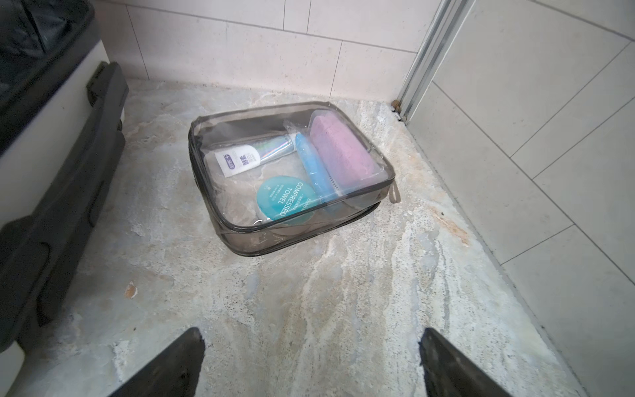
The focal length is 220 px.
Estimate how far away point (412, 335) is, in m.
0.183
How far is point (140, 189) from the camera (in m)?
0.219
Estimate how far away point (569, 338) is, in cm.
23.7
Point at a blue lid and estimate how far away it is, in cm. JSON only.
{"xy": [285, 196], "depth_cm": 22.3}
